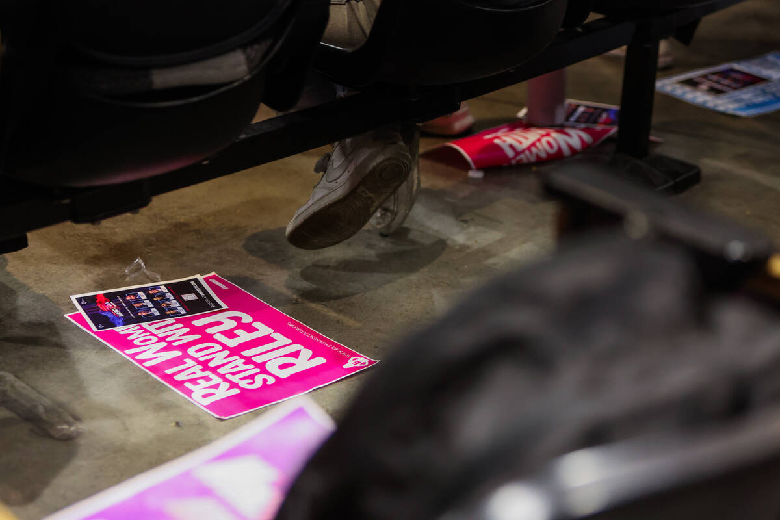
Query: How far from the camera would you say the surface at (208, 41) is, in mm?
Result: 1546 millimeters
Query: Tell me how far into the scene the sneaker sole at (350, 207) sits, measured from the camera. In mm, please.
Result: 1964 millimeters
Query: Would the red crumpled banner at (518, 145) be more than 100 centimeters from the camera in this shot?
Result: yes
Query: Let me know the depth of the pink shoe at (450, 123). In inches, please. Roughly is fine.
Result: 107 inches
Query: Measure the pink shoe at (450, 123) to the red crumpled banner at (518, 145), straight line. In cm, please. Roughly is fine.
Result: 21 centimeters
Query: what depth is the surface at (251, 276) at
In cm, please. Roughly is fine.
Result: 209 centimeters
